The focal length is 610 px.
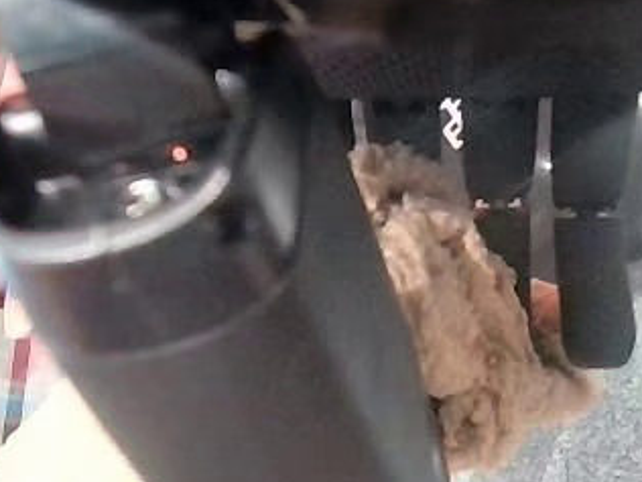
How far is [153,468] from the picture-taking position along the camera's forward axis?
0.068 m

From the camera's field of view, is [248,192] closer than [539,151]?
Yes

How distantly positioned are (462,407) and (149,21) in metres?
0.068

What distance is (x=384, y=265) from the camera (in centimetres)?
7.3

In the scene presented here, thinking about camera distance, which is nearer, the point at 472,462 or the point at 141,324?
the point at 141,324

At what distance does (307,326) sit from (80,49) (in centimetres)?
3.0

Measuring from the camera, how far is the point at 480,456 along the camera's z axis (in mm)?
92

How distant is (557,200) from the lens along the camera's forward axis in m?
0.112

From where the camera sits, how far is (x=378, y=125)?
11.2 cm

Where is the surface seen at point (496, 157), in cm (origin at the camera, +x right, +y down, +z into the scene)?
(3.3, -1.6, 11.2)

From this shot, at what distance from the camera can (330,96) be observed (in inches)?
3.26

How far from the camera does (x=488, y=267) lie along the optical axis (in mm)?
104

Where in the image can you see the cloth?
(462, 330)

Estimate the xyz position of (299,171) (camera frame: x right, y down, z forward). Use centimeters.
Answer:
(-0.2, -0.6, 5.7)

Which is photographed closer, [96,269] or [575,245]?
[96,269]

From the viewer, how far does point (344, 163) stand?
0.066 metres
